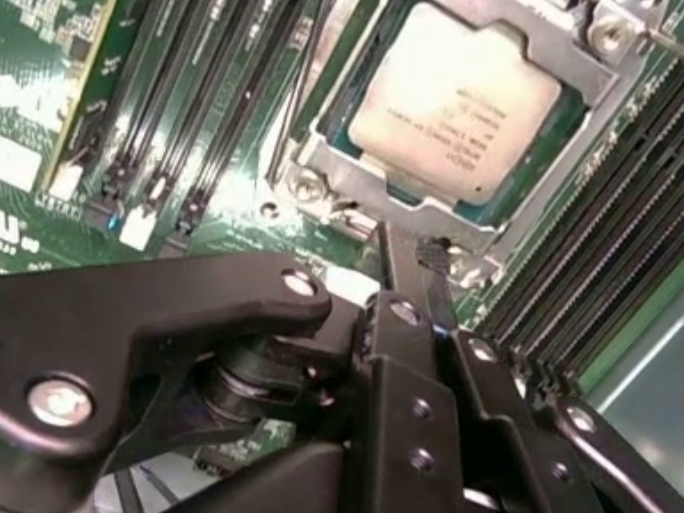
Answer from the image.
Query: For this image, determine the depth of point x=191, y=280.
Result: About 100 mm
Query: For this image, determine the depth of point x=476, y=250.
Result: About 198 mm
Query: For this image, determine the depth of point x=25, y=219.
Result: About 198 mm
Query: For this image, determine the depth of point x=255, y=113.
Result: About 184 mm
Query: For this image, determine the depth of point x=344, y=437.
Result: About 96 mm
Query: For this image, determine the depth of point x=535, y=184.
Result: About 193 mm
Query: Could you tell me how far apart point x=476, y=250 and point x=170, y=330 really are?
Result: About 124 mm
